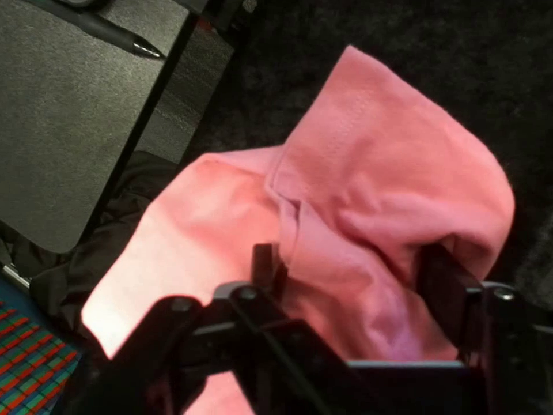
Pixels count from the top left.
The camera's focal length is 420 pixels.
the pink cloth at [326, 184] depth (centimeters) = 16
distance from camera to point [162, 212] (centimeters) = 19
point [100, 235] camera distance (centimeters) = 115
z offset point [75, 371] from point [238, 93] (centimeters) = 5
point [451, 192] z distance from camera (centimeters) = 15
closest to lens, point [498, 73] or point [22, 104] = point [498, 73]
